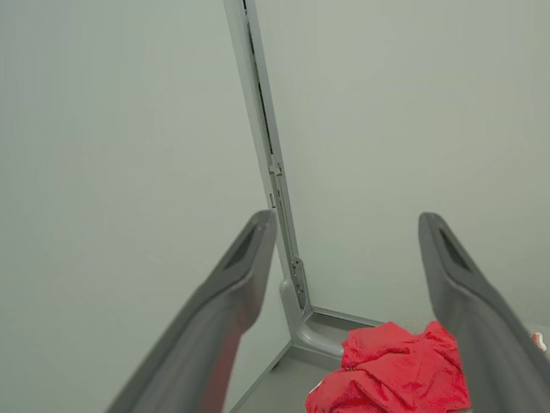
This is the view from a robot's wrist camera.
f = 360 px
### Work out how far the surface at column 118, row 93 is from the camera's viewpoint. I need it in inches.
Approximately 21.3 inches.

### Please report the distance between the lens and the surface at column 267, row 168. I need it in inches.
Depth: 32.1 inches.

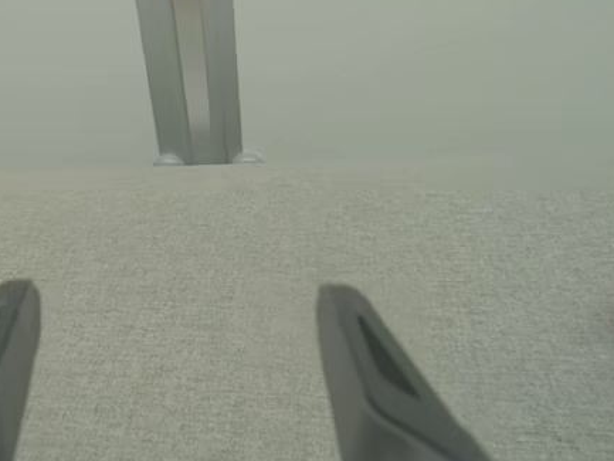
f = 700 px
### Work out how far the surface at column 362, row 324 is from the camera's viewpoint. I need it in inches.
Approximately 4.1 inches.

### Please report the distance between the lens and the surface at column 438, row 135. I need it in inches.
Depth: 30.1 inches.

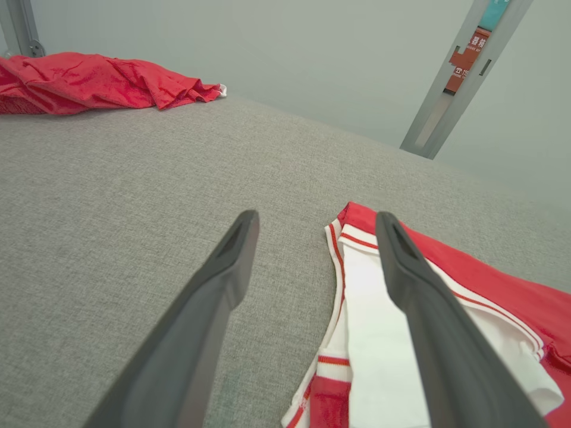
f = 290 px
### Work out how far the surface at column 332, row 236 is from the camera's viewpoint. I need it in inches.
Approximately 9.5 inches.

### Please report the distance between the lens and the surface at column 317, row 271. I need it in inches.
Depth: 8.8 inches.

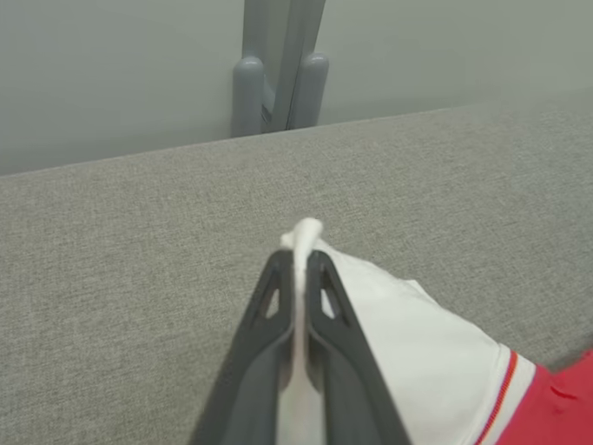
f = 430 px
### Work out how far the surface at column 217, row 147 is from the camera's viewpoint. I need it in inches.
Approximately 11.0 inches.

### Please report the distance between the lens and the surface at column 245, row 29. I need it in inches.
Depth: 19.6 inches.

